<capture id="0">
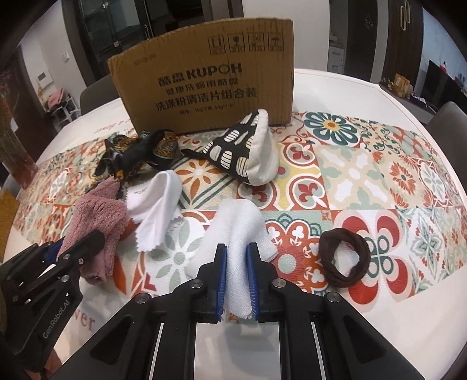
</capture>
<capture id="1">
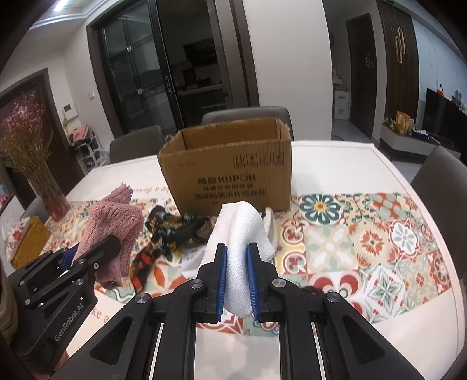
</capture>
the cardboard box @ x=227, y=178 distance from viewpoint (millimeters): 305
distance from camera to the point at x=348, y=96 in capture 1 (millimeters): 2458
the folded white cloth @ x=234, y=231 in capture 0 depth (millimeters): 134
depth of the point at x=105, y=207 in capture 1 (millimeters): 126
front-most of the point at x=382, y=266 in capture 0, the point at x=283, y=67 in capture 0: point at x=382, y=266 in capture 0
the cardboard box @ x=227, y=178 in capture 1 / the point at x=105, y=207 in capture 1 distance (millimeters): 210
